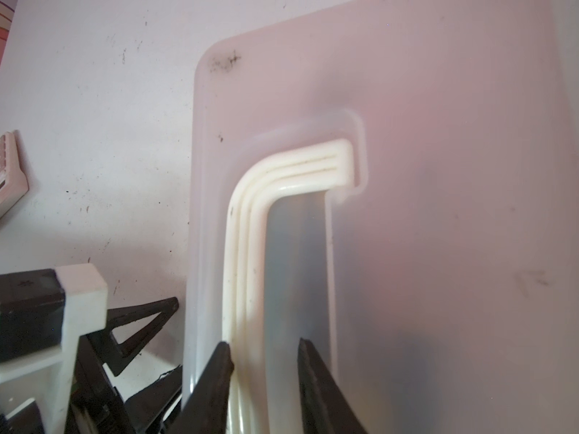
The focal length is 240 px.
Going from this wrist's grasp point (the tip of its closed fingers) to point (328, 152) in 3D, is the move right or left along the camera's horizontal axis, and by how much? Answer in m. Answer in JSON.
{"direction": "right", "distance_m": 0.027}

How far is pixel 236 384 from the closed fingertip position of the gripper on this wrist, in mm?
13

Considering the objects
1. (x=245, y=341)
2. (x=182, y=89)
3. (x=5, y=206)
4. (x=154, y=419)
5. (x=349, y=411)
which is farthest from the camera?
(x=5, y=206)

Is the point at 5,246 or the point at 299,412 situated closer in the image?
the point at 299,412

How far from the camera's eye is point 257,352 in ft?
0.307

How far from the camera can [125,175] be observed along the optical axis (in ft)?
0.914

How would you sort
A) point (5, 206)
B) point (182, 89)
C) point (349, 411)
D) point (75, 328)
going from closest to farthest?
point (349, 411) < point (75, 328) < point (182, 89) < point (5, 206)

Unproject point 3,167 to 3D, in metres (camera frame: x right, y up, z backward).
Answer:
(-0.418, 0.067, -0.307)

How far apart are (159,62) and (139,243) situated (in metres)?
0.214

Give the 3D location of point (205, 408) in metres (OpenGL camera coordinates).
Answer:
(-0.022, -0.047, -0.061)

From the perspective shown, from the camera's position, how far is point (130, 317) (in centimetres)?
19.8

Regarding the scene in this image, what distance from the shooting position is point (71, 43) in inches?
13.40

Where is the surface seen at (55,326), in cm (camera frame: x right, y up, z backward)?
(-11.9, -5.3, -11.0)

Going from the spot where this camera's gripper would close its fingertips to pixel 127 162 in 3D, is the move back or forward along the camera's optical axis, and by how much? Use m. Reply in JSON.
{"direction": "forward", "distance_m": 0.186}

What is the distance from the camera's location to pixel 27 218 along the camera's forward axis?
12.27 inches

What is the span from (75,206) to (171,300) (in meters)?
0.199

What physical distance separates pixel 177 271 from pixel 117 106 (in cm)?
22.6

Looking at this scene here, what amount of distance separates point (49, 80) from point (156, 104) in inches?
9.31

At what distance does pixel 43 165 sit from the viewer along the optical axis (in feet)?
1.043

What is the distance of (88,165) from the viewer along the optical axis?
296 millimetres

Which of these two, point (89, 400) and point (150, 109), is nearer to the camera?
point (89, 400)

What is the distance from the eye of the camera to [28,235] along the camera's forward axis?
306 mm

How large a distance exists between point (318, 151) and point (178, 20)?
0.323 metres

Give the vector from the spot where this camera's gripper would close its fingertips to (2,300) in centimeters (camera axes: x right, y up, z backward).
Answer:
(-11.7, 1.5, -0.1)

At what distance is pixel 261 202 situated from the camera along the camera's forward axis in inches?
4.01

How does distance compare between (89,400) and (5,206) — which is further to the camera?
(5,206)

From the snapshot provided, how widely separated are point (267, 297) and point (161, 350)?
0.173 m
